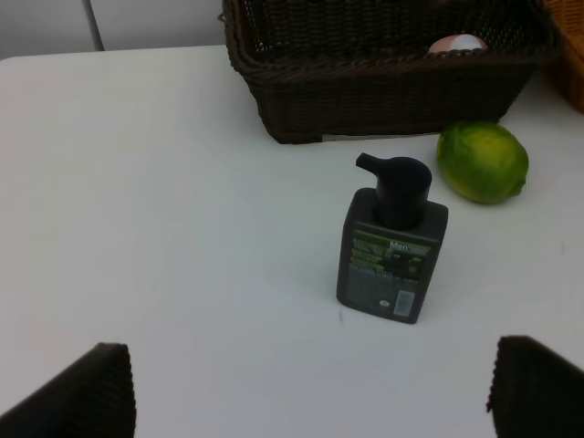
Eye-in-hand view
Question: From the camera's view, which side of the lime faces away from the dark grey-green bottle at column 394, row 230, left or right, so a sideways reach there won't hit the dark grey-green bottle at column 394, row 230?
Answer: right

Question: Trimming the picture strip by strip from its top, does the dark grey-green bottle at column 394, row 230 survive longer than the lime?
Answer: yes

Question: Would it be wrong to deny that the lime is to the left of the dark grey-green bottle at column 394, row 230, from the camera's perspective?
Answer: no

